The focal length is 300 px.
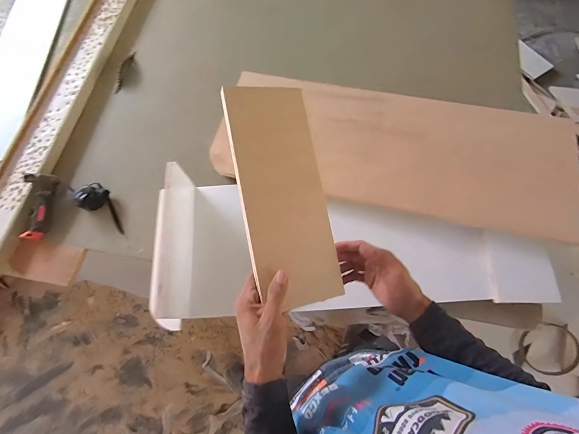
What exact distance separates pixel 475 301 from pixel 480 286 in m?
0.035

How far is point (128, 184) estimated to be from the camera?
769mm

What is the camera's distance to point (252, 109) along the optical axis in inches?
16.14

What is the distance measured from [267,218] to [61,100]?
0.773m

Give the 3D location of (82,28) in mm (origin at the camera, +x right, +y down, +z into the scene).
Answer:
(-620, -565, 899)

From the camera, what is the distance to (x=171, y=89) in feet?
2.980

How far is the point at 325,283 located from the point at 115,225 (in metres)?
0.556

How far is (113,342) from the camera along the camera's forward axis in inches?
53.92

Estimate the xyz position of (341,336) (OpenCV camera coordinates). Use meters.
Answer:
(0.226, 0.519, 1.301)

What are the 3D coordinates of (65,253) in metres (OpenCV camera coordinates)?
(-0.527, 0.086, 0.712)

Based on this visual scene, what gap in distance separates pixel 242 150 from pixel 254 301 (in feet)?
0.667

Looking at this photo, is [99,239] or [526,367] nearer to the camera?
[99,239]

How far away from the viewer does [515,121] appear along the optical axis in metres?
0.713

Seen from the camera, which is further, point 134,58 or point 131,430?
point 131,430

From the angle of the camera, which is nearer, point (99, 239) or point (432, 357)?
point (432, 357)

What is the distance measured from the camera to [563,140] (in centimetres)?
70.1

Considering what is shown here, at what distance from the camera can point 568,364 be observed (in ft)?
2.986

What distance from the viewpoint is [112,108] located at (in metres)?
0.827

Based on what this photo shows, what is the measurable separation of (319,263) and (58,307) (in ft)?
5.000

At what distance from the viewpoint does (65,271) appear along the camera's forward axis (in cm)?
69.3

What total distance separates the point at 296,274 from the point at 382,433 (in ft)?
0.664

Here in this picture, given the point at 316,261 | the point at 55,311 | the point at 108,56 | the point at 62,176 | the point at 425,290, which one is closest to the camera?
the point at 316,261

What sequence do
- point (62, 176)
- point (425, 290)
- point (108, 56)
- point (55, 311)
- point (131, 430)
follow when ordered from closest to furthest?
point (425, 290), point (62, 176), point (108, 56), point (131, 430), point (55, 311)
